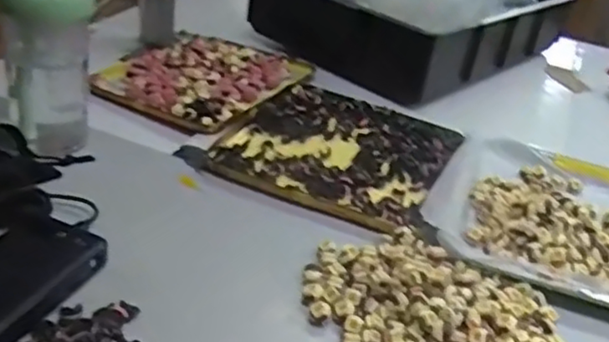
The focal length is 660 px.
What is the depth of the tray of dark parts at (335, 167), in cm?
74.3
